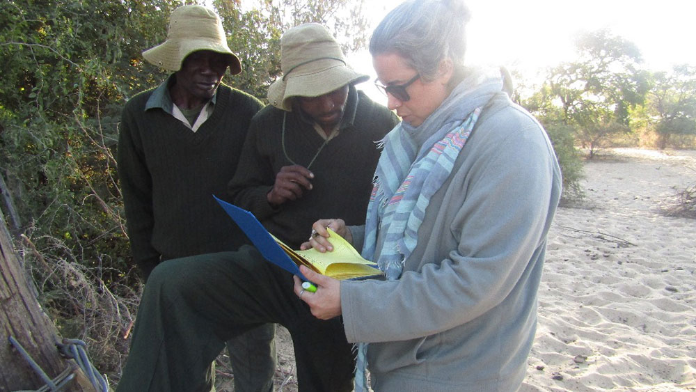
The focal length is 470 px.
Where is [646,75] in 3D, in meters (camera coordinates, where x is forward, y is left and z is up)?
(17.45, -11.15, 4.50)

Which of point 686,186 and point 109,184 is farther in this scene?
point 686,186

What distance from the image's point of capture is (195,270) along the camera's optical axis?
150 centimetres

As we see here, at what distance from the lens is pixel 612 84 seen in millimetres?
17312

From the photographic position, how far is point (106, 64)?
12.9 feet

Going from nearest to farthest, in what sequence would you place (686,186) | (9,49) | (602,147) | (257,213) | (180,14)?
(257,213)
(180,14)
(9,49)
(686,186)
(602,147)

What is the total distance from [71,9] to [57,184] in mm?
1480

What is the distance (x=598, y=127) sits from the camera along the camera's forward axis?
1673 centimetres

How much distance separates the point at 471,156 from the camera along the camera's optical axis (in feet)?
3.85

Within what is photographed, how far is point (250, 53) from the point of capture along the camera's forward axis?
14.6ft

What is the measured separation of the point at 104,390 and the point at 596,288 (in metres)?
4.94

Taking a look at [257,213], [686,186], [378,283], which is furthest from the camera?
[686,186]

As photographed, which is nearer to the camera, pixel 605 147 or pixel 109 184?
pixel 109 184

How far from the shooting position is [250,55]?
14.7ft

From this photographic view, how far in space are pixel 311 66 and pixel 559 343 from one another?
3081 millimetres

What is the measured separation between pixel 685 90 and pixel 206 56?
21692 millimetres

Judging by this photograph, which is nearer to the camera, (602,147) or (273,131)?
(273,131)

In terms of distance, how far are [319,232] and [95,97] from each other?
3.45 metres

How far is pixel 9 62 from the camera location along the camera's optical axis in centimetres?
347

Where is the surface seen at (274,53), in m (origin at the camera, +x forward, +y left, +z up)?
(4.59, 0.72, 1.40)

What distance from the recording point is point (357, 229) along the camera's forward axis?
5.62 ft

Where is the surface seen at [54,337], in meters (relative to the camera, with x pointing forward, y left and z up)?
(1.27, 0.80, -0.38)

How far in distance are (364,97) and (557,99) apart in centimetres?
1734
